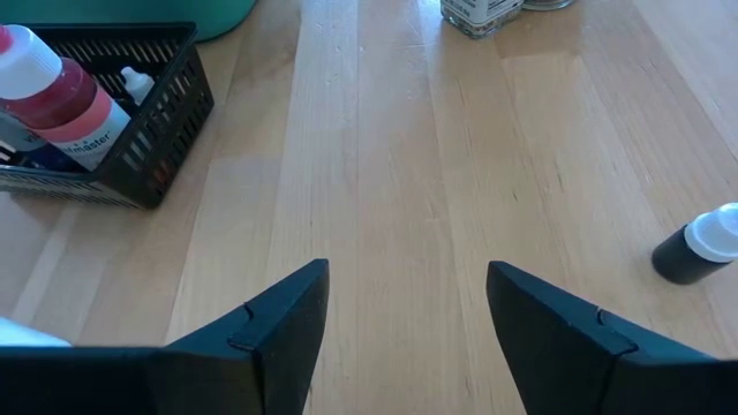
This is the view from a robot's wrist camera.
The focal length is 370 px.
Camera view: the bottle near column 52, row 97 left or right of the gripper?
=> The bottle near column 52, row 97? left.
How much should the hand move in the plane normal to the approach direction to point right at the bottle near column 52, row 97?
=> Shift 6.1 in left and 1.8 in up.
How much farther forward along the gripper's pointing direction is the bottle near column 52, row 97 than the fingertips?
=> 3.0 in.
